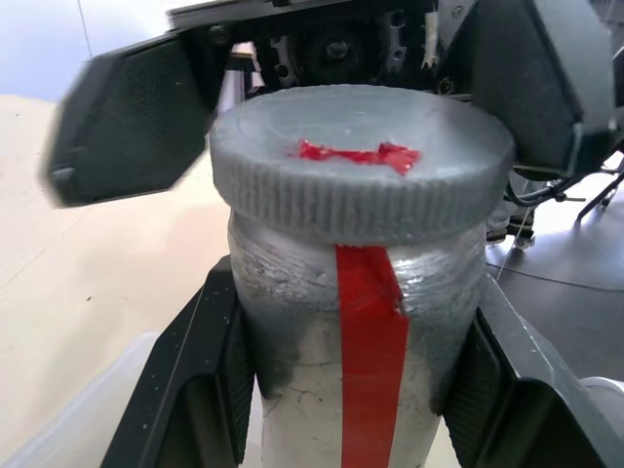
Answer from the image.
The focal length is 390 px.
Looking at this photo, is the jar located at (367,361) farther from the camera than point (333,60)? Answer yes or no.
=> No.
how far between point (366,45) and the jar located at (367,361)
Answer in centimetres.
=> 9.1 cm.
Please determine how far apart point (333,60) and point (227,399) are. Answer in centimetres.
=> 9.7 cm.
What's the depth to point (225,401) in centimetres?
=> 6.1 cm.
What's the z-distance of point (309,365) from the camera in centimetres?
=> 6.3 cm.
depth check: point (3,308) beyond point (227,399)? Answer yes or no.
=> Yes.
